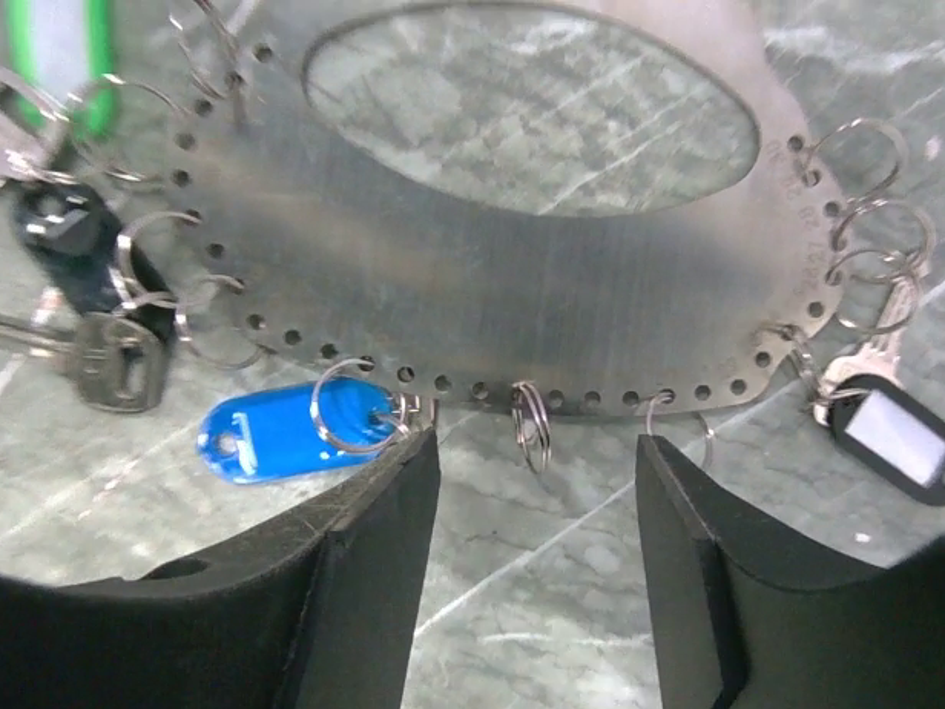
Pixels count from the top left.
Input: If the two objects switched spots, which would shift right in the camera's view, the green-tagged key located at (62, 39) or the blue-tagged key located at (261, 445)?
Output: The green-tagged key.
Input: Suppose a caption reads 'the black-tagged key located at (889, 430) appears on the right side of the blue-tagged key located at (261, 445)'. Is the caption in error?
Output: No.
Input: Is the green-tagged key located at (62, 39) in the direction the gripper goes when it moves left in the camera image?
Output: Yes.
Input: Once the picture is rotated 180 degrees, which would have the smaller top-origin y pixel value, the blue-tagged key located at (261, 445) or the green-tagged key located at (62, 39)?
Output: The blue-tagged key.
